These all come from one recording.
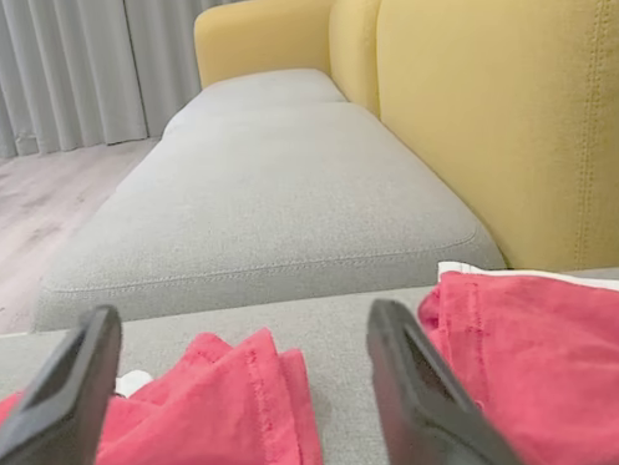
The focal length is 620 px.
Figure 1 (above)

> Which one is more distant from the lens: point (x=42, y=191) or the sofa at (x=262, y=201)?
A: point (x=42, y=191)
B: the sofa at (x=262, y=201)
A
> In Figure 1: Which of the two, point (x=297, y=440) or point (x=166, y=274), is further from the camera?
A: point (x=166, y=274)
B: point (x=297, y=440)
A
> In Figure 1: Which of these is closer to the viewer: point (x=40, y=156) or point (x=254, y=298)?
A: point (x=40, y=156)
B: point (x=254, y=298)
B
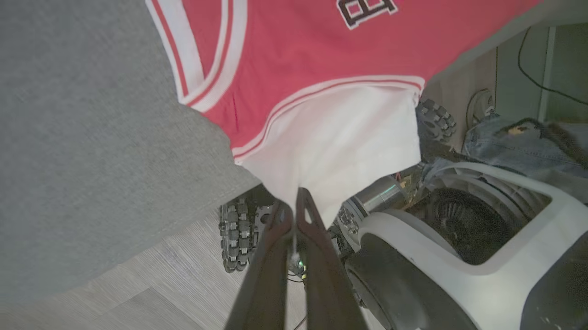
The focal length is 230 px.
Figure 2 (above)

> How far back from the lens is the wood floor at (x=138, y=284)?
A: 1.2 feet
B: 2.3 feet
B
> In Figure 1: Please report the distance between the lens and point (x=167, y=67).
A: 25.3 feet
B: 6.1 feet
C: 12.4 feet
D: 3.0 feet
C
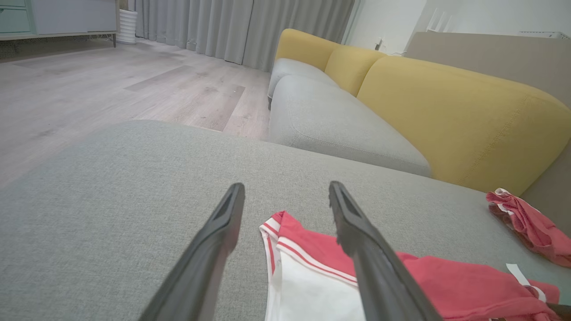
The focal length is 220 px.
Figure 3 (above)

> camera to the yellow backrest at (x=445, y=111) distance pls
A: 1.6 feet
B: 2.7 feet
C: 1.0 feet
B
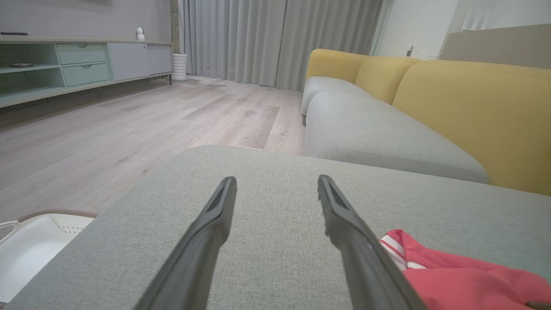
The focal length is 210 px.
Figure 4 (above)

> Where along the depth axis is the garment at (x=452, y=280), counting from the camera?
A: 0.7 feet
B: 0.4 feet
A
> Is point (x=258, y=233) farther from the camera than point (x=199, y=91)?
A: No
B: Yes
A
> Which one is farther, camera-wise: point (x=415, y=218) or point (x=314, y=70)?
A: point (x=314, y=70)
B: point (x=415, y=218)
A
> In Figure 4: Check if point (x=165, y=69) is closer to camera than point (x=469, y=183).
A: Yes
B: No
B
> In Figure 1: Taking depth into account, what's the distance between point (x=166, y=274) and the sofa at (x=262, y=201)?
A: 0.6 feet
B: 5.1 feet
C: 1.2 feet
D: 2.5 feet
A
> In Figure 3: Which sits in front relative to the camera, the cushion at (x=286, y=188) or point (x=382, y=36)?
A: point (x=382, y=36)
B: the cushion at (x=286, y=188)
B
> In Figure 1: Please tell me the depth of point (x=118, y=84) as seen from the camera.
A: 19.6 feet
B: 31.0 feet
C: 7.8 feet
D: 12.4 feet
D
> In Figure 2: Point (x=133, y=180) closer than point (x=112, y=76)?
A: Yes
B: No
B
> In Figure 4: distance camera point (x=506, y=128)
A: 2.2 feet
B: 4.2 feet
A
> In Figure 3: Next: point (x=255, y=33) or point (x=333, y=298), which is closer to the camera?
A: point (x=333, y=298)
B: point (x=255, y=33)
A
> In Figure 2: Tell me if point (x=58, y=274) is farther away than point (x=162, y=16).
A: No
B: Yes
B
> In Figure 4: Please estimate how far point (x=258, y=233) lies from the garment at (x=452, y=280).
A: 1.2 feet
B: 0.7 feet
B
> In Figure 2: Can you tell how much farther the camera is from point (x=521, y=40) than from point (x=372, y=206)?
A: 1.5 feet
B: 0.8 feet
B
